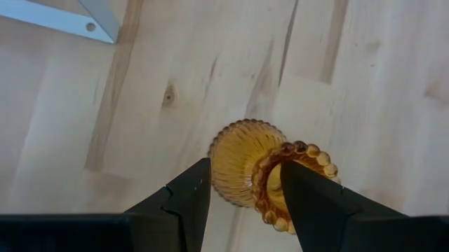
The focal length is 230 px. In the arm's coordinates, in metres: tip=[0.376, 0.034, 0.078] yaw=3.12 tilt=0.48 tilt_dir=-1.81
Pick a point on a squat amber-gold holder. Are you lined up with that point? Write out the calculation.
Squat amber-gold holder: at (247, 138)
Going straight down, the gripper lands at: (234, 163)
Error right in the picture ~ 0.010 m
Error up in the picture ~ 0.017 m
Picture right, in the arm's axes = (cos(yaw), sin(yaw)) = (cos(3.12), sin(3.12)) = (-1.000, 0.022)
Picture up, in the arm's axes = (-sin(yaw), cos(yaw)) = (-0.022, -1.000)
Move = error right * picture right + error up * picture up = 0.010 * (-1.000, 0.022) + 0.017 * (-0.022, -1.000) = (-0.010, -0.017) m
Goal = tip + move = (0.376, 0.034) + (-0.010, -0.017) = (0.366, 0.017) m
Distance to move = sqrt((-0.010)**2 + (-0.017)**2) = 0.01972 m
Lined up (within 0.02 m)? 0.01972 < 0.02, so yes
